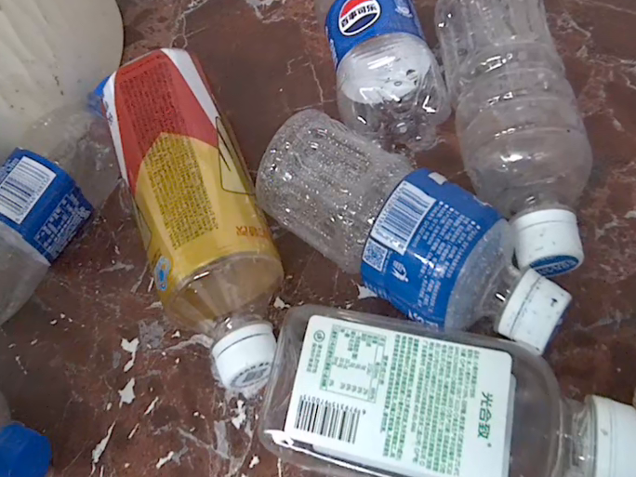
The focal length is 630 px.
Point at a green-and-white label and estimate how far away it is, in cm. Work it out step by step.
Location: (402, 404)
Opposite edges: (294, 384), (510, 427)
Apparent span = √((510 − 294)² + (427 − 384)²) = 220 px
Actual span ≈ 9.4 cm
Depth = focal length × actual span ÷ apparent span = 630 × 9.4 ÷ 220 = 26.9 cm
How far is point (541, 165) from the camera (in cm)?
30.4
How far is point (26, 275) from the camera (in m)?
0.36
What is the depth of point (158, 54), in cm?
37.4
